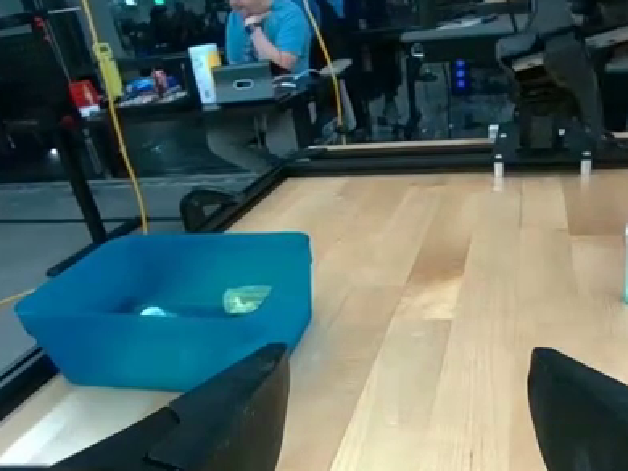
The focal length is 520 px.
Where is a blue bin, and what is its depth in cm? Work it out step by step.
Position in the image: (113, 348)
Edges: (18, 316), (311, 310)
Size in the image = √((311 − 18)² + (316 − 310)²) = 293 px
Actual size ≈ 19.7 cm
Depth = focal length × actual size / size in the image = 520 × 19.7 / 293 = 35.0 cm
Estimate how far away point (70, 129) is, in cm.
242.7
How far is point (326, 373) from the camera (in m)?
0.36
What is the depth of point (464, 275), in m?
0.47
